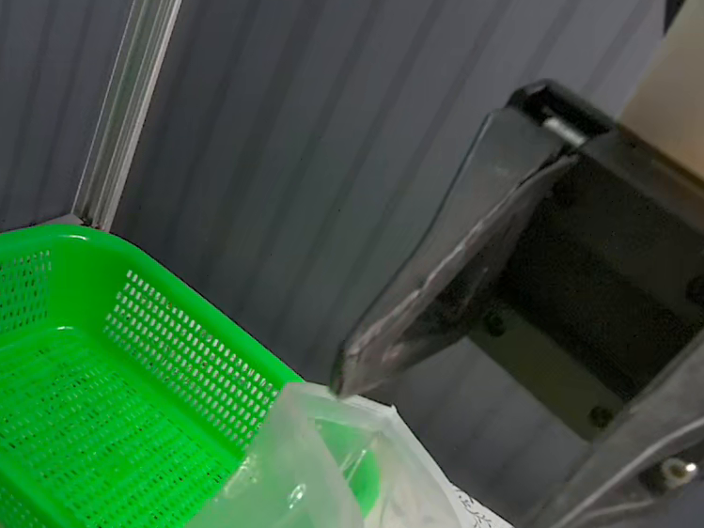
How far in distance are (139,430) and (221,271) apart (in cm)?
29.4

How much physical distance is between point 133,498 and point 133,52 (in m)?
0.48

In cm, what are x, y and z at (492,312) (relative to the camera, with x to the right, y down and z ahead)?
(4.2, 1.5, 19.5)

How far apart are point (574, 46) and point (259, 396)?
437 millimetres

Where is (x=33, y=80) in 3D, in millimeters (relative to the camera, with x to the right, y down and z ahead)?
(-322, -169, 646)

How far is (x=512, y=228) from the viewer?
0.17 m

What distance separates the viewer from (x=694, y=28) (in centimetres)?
14.7

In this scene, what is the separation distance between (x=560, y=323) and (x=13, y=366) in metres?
0.51

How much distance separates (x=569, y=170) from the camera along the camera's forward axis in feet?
0.54

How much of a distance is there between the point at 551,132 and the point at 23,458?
1.548 ft

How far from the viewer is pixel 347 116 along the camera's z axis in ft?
2.38

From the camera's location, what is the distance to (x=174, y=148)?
79.4 cm

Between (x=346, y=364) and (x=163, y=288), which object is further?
(x=163, y=288)

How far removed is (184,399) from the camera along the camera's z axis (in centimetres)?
60.0

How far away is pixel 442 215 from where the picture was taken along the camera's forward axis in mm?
150

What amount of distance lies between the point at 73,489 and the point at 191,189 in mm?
412

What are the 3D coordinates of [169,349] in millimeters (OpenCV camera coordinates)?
(-178, 80, 600)

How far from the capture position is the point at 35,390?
0.54m

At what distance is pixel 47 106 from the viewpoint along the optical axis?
2.241 ft
